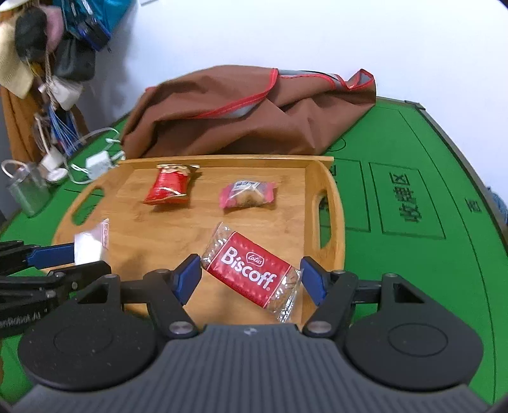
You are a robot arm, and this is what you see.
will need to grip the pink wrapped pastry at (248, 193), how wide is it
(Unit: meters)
Something like 0.033 meters.
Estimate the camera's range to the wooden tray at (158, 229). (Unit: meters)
Around 0.274 meters.
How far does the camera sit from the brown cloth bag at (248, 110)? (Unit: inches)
About 12.7 inches from the camera.
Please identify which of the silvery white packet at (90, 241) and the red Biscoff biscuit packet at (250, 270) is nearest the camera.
The red Biscoff biscuit packet, it seems.
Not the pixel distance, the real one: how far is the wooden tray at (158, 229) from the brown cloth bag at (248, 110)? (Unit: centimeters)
I get 20.4 centimeters.
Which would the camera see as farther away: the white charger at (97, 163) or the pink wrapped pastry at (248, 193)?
My answer is the white charger.
